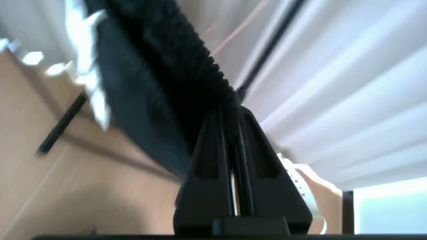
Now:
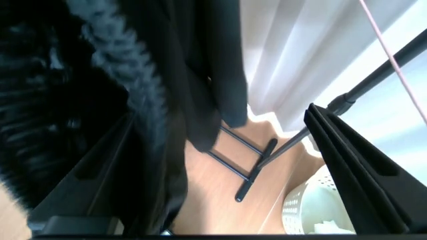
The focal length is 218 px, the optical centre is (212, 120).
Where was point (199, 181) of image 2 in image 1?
[135, 198]
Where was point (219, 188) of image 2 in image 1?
[157, 200]
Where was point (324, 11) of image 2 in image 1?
[217, 24]
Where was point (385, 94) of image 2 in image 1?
[275, 86]
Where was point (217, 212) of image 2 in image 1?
[160, 224]
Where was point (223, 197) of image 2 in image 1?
[163, 208]
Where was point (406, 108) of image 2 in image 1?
[290, 94]
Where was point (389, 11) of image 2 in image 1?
[260, 22]
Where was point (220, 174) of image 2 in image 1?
[156, 186]
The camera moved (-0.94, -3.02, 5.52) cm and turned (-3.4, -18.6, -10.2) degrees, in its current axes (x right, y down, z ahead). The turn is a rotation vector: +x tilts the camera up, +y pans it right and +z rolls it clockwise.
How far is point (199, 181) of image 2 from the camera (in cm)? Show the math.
In image 1: (135, 198)
Lens distortion: small
With the camera's turn undone = (135, 198) rotated by (3.4, 18.6, 10.2) degrees = (199, 172)
Disparity in y = 172 - 181 = -9 px, too small to triangulate
Depth: about 117.0 cm
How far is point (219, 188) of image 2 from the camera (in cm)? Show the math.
In image 1: (157, 200)
Lens distortion: small
With the camera's turn undone = (157, 200) rotated by (3.4, 18.6, 10.2) degrees = (218, 179)
Disparity in y = 179 - 188 = -9 px, too small to triangulate
Depth: about 115.9 cm
